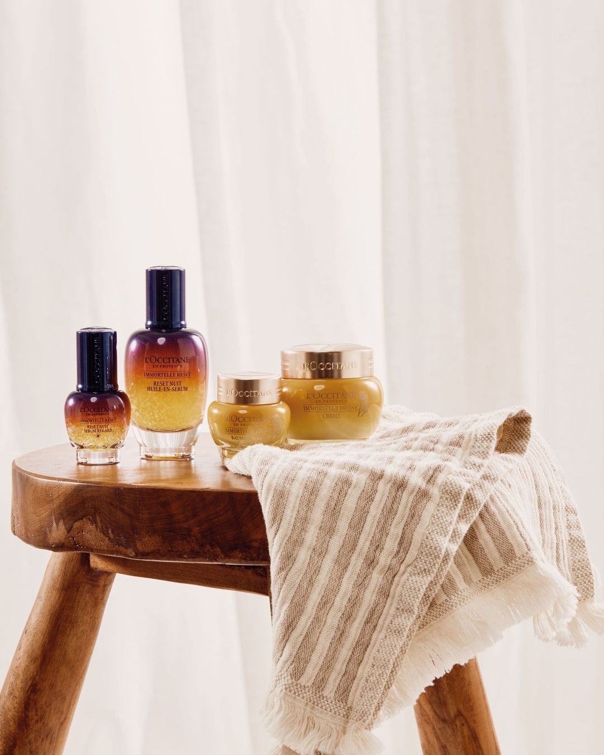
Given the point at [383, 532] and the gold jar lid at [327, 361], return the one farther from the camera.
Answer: The gold jar lid at [327, 361].
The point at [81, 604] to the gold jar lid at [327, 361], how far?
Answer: 0.206 m.
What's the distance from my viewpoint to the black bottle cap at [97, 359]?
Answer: 0.766 m.
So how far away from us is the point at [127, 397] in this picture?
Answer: 0.779 m.
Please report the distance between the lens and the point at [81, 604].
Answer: 0.787 m.
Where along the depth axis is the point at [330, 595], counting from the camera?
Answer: 0.646 m.
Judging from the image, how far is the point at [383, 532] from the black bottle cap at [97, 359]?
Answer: 0.215 m.
